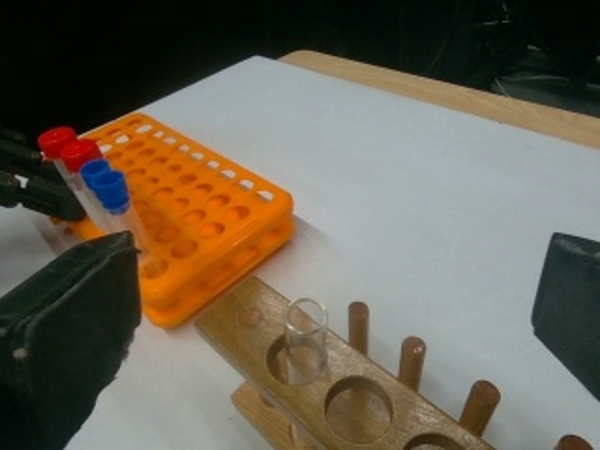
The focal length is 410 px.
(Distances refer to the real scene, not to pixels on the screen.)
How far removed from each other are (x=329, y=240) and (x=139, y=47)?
3.044 feet

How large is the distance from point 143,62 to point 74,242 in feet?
2.706

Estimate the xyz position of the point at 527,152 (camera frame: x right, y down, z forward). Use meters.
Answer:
(0.208, -0.066, 0.374)

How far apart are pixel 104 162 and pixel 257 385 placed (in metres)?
0.152

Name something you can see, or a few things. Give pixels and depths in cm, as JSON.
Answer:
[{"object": "wooden rack", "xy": [272, 329], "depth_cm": 16.4}]

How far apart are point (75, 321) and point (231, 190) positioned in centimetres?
24.5

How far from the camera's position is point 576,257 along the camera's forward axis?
74 millimetres

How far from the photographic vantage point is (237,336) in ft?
0.537

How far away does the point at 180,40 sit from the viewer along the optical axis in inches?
43.57

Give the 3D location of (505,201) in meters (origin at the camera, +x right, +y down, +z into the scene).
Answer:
(0.165, -0.019, 0.330)

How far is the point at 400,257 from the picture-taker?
11.73 inches

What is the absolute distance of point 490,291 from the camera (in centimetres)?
26.7

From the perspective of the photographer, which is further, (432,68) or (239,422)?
(432,68)

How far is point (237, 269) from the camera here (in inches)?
11.10

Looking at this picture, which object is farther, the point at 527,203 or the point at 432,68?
the point at 432,68

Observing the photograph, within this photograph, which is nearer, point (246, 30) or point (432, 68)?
point (246, 30)

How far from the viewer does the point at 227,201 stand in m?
0.303

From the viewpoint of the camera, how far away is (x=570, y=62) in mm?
1533
